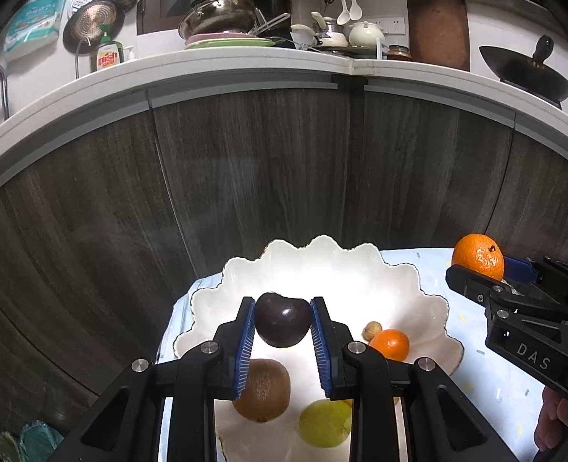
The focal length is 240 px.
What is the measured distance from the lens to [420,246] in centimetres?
50.5

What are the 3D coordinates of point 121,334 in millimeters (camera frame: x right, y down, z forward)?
(-316, 196, 340)

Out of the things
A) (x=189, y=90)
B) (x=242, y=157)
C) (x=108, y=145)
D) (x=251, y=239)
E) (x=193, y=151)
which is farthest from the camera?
(x=251, y=239)

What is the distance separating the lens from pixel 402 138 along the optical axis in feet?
1.427

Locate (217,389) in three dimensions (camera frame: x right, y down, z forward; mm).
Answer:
(-20, 48, 58)

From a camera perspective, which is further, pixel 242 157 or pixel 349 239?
pixel 349 239

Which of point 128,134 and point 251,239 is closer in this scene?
point 128,134

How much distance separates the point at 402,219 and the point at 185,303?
50.0cm

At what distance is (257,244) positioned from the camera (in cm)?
49.5

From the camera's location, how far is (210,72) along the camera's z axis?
0.270 meters

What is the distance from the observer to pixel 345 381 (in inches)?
2.39

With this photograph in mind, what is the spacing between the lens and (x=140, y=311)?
358 millimetres

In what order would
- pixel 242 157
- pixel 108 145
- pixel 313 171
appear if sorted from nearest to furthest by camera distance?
pixel 108 145 → pixel 242 157 → pixel 313 171

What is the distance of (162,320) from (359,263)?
1.256ft

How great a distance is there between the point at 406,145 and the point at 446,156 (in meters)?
0.095

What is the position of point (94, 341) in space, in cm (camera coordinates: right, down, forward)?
(-36.3, 20.3, 29.9)

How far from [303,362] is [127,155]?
345 mm

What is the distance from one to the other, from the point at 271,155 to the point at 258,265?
23.0cm

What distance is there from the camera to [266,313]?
10.4cm

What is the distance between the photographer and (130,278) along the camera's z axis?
1.067 feet

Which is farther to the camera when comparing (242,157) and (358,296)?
(242,157)

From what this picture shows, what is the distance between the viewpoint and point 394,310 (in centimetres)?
25.8

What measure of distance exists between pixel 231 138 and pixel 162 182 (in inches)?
5.12
